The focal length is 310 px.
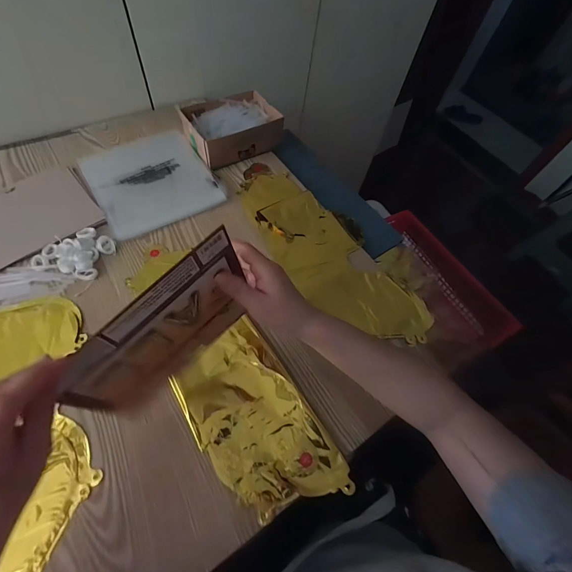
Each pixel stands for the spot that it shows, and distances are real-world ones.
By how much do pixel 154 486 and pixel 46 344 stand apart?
244 mm

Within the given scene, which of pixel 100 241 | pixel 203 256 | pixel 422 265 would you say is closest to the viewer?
pixel 203 256

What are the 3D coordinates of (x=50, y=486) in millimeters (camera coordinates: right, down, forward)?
(-264, 222, 359)

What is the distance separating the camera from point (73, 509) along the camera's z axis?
1.175 ft

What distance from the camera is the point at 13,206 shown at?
20.80 inches

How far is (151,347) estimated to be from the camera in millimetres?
297

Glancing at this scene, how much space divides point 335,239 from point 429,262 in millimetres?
598

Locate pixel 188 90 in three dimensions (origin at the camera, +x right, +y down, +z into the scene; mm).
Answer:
(-280, -564, 856)

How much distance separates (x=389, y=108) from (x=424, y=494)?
132.6 centimetres

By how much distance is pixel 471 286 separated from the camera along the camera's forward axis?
1.002 m

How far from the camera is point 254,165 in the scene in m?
0.642

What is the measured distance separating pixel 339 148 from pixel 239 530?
151.3 cm

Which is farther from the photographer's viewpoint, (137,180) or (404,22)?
(404,22)

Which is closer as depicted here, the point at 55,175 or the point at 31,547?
the point at 31,547

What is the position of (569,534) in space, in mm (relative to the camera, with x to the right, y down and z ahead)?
(196, 170, 230)

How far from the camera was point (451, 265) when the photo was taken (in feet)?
3.393

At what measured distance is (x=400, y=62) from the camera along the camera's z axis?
44.97 inches

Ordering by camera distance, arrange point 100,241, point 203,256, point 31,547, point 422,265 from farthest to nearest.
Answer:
point 422,265 > point 100,241 > point 31,547 > point 203,256

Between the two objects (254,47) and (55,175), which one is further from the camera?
(254,47)

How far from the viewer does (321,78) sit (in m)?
1.333

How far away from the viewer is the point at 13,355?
42.2 centimetres

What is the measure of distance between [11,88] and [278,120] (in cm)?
50.3

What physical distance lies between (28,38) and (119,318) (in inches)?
24.07
